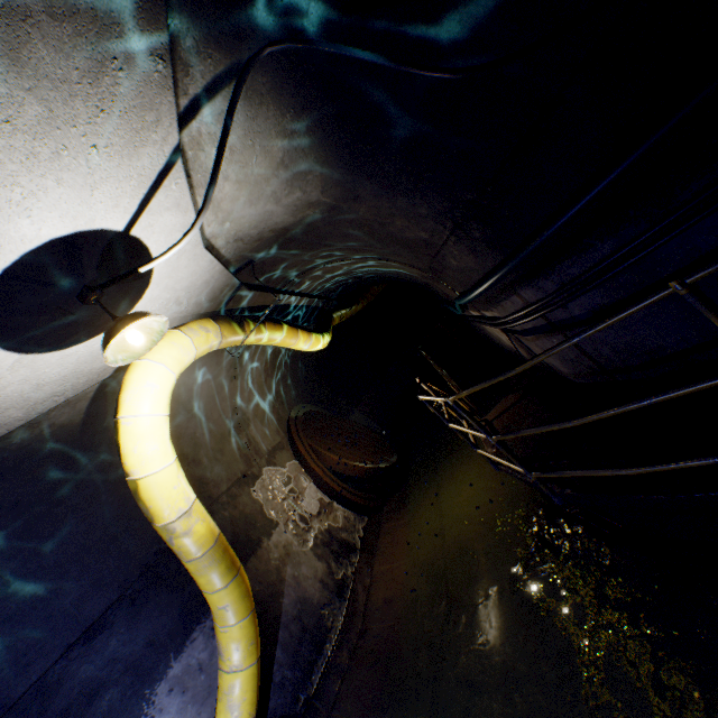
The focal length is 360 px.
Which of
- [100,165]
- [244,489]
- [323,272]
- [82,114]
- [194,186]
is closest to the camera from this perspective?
[82,114]

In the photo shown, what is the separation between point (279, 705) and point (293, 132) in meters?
5.95

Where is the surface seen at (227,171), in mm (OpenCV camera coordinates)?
(-1014, -1446, 2762)

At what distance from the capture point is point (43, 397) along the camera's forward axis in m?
2.98

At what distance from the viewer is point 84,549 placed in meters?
3.88

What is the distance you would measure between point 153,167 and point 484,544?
569 centimetres

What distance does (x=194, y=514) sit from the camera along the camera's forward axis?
3.39m

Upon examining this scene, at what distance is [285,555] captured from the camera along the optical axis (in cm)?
535

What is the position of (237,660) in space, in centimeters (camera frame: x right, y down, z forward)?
(-124, 307, 366)

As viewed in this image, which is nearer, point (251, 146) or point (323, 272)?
point (251, 146)

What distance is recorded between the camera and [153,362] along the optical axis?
334 cm

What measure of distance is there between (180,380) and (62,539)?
2.02 metres

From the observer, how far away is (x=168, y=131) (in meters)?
2.12

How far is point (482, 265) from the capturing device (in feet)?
12.1

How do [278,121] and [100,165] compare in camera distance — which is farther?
[278,121]

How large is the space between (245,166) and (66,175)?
126 cm

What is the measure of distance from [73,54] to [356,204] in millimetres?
2315

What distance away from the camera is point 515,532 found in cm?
478

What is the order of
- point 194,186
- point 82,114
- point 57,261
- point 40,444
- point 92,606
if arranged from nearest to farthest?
point 82,114 → point 57,261 → point 194,186 → point 40,444 → point 92,606

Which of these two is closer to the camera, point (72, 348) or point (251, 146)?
point (251, 146)

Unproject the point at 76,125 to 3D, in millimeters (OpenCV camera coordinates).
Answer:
(-1347, -1117, 1714)

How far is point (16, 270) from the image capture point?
200 cm

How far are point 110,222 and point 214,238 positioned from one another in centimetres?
119
